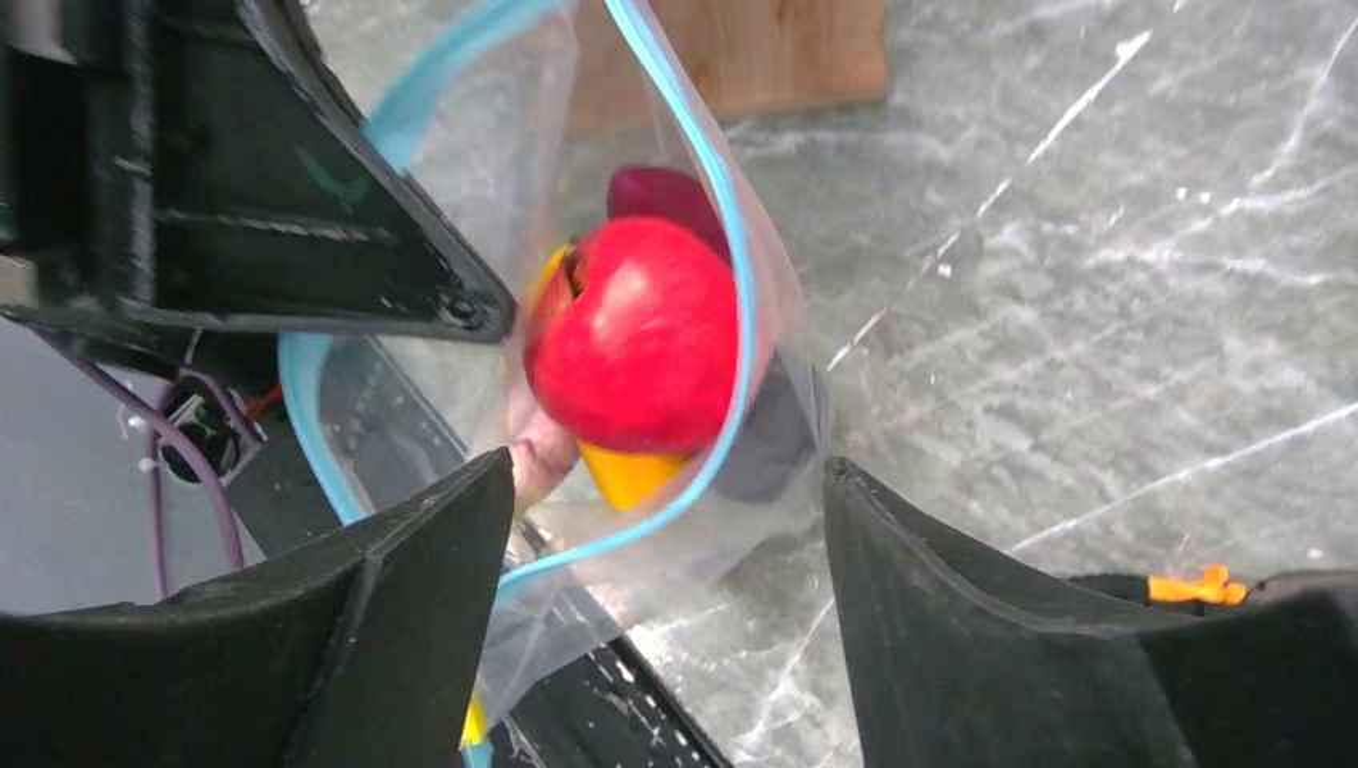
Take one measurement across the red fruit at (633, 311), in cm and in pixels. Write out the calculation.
Physical span: about 7.2 cm
Edges: (622, 452), (641, 216)
Apparent span = sqrt((641 - 622)^2 + (452 - 216)^2) = 237 px
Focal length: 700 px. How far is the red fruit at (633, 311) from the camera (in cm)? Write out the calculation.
Depth = focal length * physical span / apparent span = 700 * 7.2 / 237 = 21.3 cm
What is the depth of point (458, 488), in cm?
11.7
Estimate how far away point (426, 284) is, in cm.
17.8
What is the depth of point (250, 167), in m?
0.154
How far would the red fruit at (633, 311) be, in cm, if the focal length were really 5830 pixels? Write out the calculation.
Depth = focal length * physical span / apparent span = 5830 * 7.2 / 237 = 177.1 cm
